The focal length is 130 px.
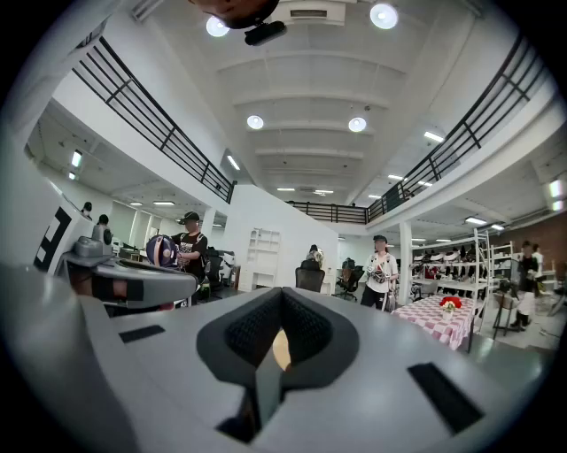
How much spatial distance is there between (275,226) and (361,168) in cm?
533.0

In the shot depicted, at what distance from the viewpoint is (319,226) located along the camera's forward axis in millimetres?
4420

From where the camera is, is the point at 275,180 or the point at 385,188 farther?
the point at 275,180

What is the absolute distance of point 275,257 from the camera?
4.231m

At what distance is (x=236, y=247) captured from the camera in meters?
4.362

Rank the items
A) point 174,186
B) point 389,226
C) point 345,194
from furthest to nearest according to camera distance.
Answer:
point 345,194 > point 389,226 > point 174,186

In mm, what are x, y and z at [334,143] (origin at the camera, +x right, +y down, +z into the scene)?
(2306, -3693, 5357)

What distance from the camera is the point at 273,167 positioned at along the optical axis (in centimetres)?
748.6

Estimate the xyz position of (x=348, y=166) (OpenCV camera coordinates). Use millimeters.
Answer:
(3428, -3060, 6367)

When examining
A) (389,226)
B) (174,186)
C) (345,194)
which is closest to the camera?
(174,186)

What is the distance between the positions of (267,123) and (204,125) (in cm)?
262.8

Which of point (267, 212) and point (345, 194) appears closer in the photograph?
point (267, 212)

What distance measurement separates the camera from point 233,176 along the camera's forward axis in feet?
24.078

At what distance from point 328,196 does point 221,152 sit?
7206 millimetres

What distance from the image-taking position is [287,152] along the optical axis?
20.299 ft

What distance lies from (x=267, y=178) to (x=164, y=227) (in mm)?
7545

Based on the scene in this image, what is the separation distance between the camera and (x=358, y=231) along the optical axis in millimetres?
5516

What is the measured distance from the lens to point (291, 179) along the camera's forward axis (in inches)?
323.88

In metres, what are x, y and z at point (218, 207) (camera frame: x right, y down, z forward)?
(-2.278, -0.582, 4.333)

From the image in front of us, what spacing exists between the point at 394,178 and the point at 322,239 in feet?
16.784

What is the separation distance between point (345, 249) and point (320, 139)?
17.125 feet

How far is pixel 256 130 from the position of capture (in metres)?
5.209

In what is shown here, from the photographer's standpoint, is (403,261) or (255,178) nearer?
(403,261)
